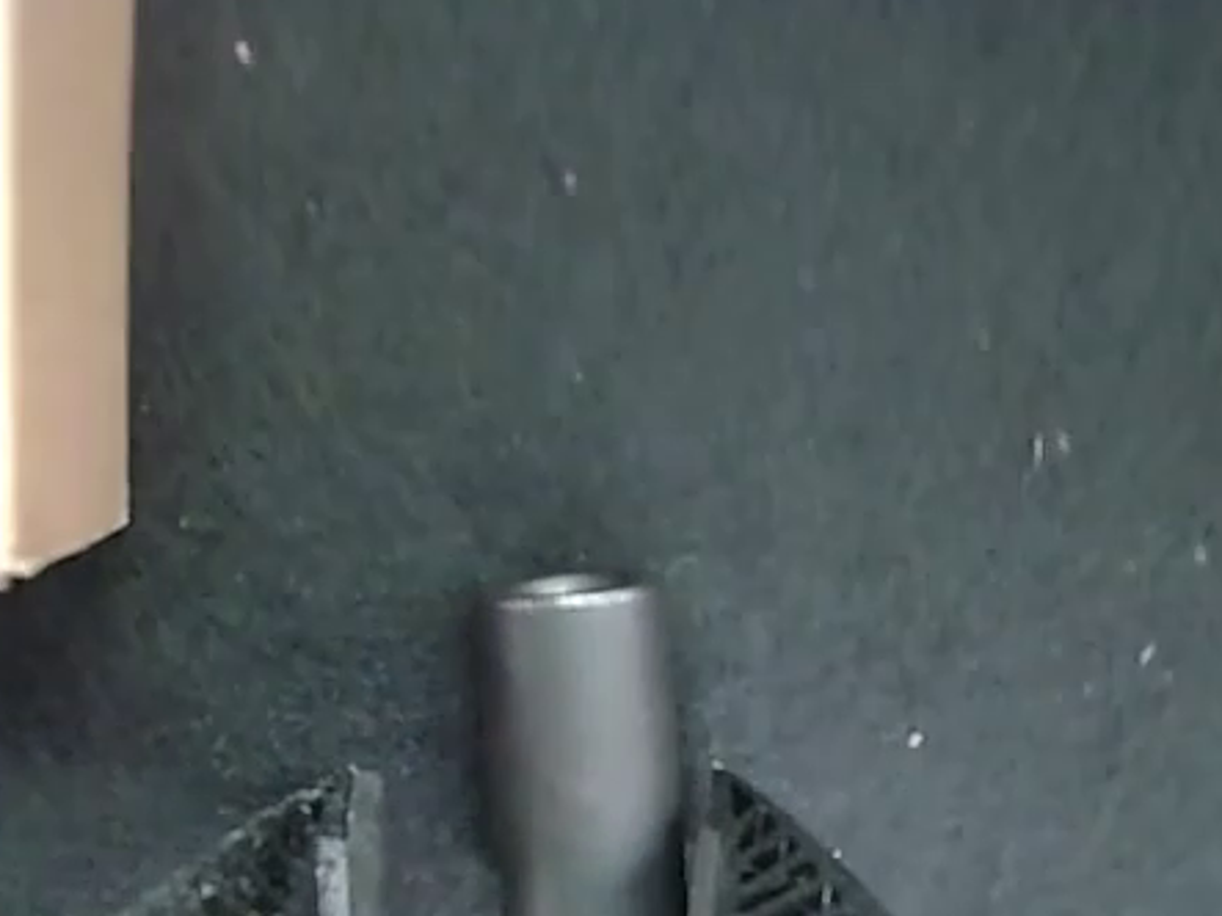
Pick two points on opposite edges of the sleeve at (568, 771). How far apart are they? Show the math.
True size ≈ 2.2 cm
Endpoints: (482, 775), (681, 767)
Size in the image = √((681 − 482)² + (775 − 767)²) = 199 px
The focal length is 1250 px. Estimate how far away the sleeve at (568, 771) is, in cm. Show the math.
Depth = focal length × true size / size in the image = 1250 × 2.2 / 199 = 13.8 cm
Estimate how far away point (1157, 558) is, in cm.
14.3
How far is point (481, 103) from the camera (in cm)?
13.4
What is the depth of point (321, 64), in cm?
13.3
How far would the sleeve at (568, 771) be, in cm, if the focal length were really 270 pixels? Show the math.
Depth = focal length × true size / size in the image = 270 × 2.2 / 199 = 3.0 cm
